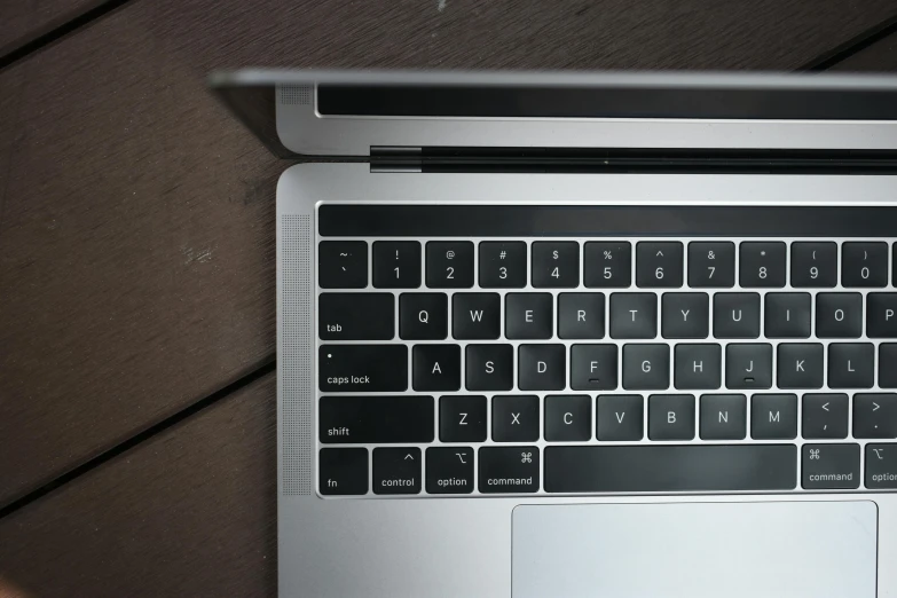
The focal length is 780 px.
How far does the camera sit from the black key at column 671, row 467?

0.287 metres

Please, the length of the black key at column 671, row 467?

0.092 metres

